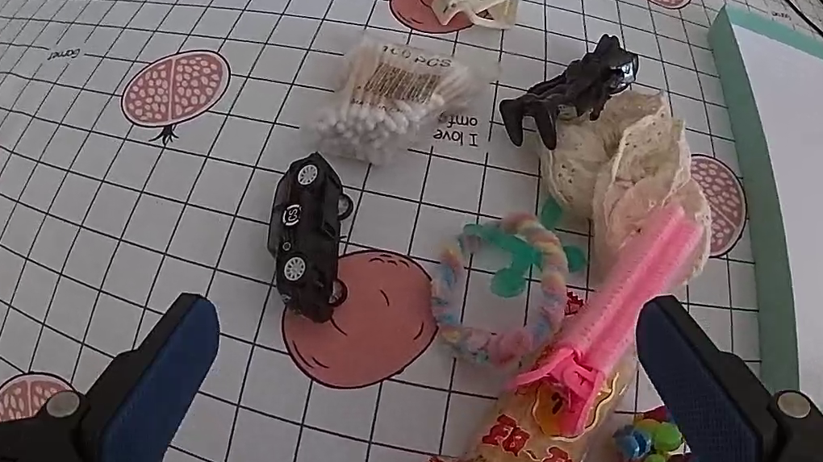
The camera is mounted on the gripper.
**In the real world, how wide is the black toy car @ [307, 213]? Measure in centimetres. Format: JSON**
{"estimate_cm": 3.1}

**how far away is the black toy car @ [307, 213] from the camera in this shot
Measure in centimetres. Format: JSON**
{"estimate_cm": 20.3}

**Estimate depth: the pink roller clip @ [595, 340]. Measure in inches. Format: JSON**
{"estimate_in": 6.4}

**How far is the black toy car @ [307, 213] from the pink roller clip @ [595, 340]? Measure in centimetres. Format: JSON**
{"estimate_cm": 12.5}

